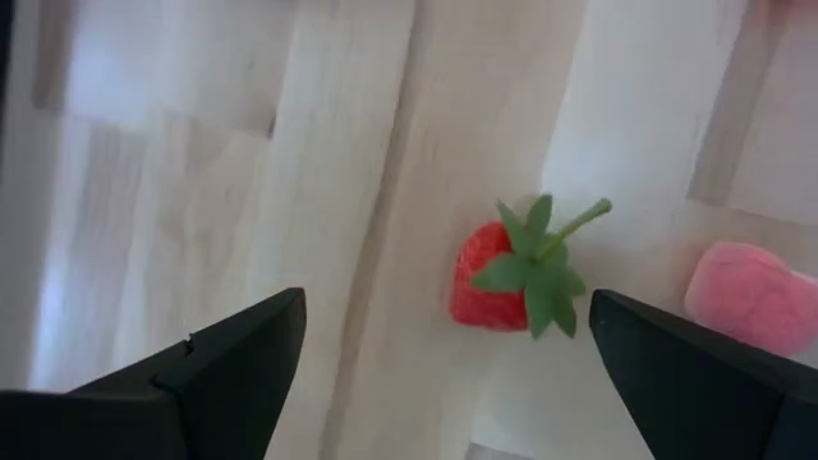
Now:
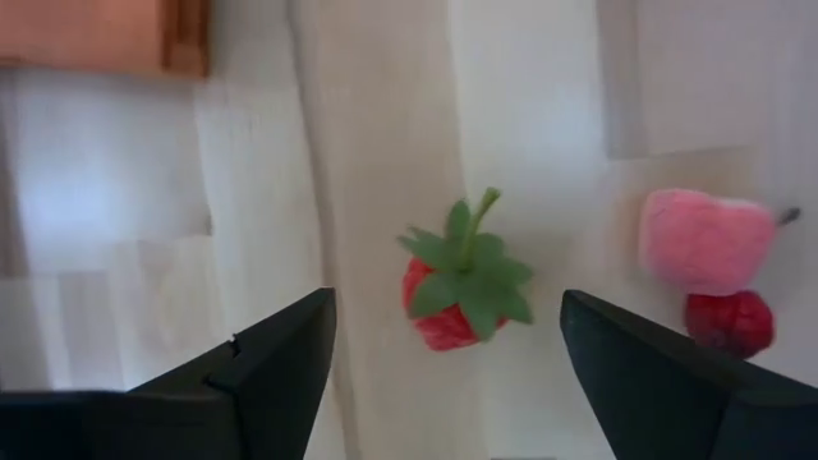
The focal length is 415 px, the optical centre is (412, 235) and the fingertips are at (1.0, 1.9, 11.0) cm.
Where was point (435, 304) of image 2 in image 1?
[496, 282]
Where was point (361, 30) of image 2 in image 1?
out of view
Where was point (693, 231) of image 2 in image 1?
[759, 290]
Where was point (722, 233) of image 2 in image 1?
[787, 300]
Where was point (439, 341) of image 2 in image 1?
[480, 317]
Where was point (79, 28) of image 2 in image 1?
out of view
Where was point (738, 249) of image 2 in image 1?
[796, 321]
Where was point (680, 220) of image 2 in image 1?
[749, 275]
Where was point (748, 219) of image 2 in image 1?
[814, 294]
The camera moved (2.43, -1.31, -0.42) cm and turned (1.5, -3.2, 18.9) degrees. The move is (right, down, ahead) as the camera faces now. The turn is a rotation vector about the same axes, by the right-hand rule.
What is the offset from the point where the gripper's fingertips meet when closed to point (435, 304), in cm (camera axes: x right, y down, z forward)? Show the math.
In image 1: (496, 282)
Lens distortion: small
Corrected for the turn = (496, 282) rotated by (-1.5, 3.2, -18.9) degrees = (533, 259)
Parallax in x = 533 - 435 = 98 px
Pixels from centre = 533 - 412 = 121 px
Depth = (focal length · move right - pixels from centre · move ahead) / parallax = (415 · 2.43 - 121 · (-0.42)) / 98 = (1008.45 - (-50.82)) / 98 = 1059.27 / 98 = 10.8 cm
Right of the camera = (x - centre x) · depth / focal length = (435 - 412) · 10.8 / 415 = 0.6 cm
Down from the camera = (y - centre y) · depth / focal length = (304 - 235) · 10.8 / 415 = 1.8 cm
Offset = (right, down, depth) - fingertips = (0.6, 1.8, 10.8) - (1.0, 1.9, 11.0) = (-0.4, -0.1, -0.2) cm
If I closed now, would that point be between the fingertips? yes
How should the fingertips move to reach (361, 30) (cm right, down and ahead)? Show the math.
In image 1: out of view, so can't triangulate
Depth by eye ≈ 13.6 cm
Right of the camera = (x - centre x) · depth / focal length = (361 - 412) · 13.6 / 415 = -1.7 cm
Down from the camera = (y - centre y) · depth / focal length = (30 - 235) · 13.6 / 415 = -6.7 cm
Offset = (right, down, depth) - fingertips = (-1.7, -6.7, 13.6) - (1.0, 1.9, 11.0) = (-2.7, -8.6, 2.6) cm
If I closed now, would that point be between the fingertips? no
